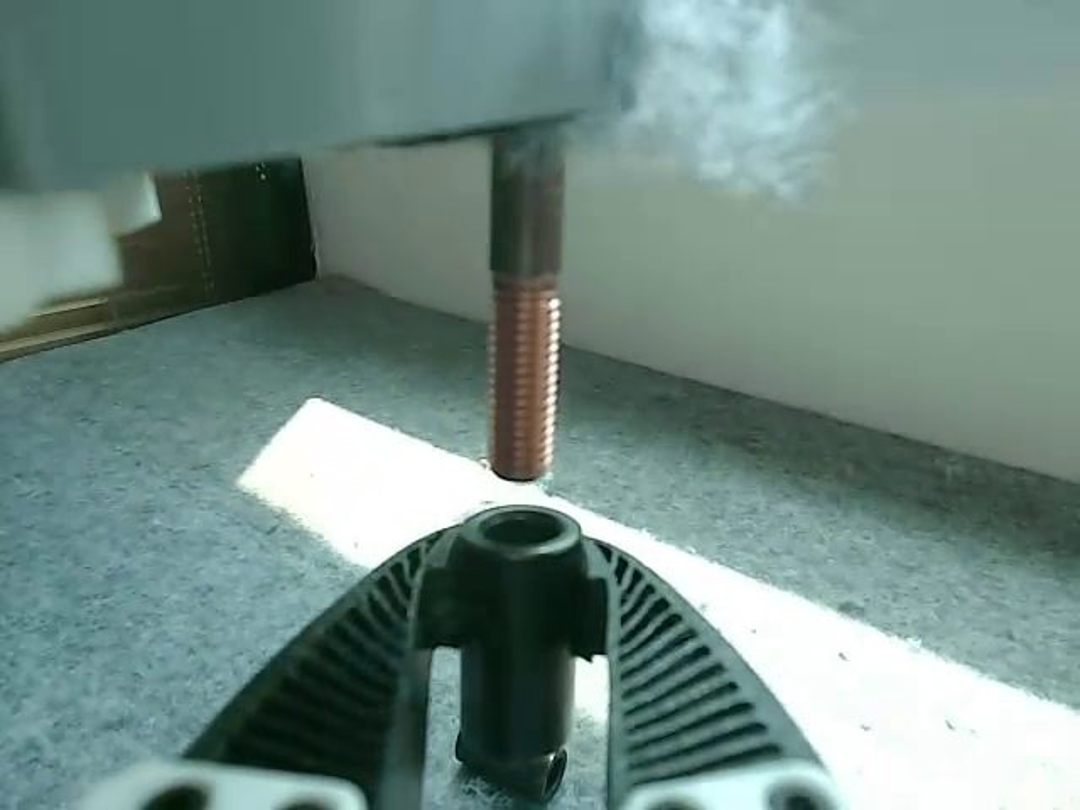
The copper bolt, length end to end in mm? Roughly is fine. 47
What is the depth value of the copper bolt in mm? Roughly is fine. 94
